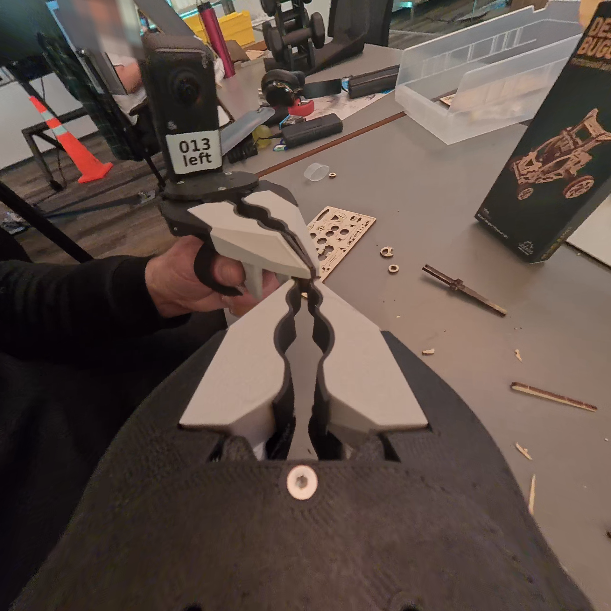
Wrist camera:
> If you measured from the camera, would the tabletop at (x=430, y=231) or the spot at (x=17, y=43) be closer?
the tabletop at (x=430, y=231)
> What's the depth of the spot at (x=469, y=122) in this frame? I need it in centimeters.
42.4 cm
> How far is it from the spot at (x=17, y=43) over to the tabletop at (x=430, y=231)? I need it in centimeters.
379.9 cm
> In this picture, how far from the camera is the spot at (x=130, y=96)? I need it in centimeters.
147.8 cm
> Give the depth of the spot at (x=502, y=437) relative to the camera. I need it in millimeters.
198 mm
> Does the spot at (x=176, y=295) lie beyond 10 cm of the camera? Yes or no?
yes
